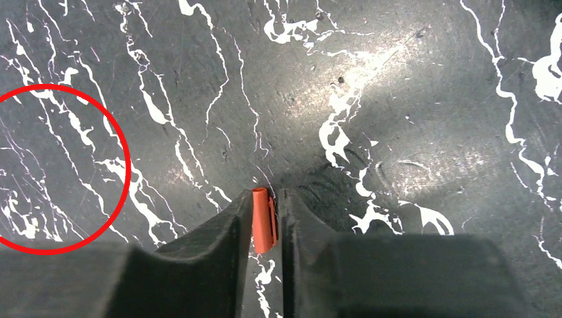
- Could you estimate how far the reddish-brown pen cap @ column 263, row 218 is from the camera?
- 7 inches.
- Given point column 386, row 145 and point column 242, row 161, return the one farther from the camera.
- Point column 242, row 161.
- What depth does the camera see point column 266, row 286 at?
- 8 inches.
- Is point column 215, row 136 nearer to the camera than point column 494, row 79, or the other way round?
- Point column 494, row 79.
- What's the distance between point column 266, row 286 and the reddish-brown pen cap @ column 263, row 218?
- 2 inches.
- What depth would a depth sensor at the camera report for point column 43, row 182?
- 10 inches.
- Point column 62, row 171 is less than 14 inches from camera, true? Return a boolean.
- True
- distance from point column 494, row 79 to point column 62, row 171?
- 12 inches.
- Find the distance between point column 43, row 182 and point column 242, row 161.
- 7 inches.
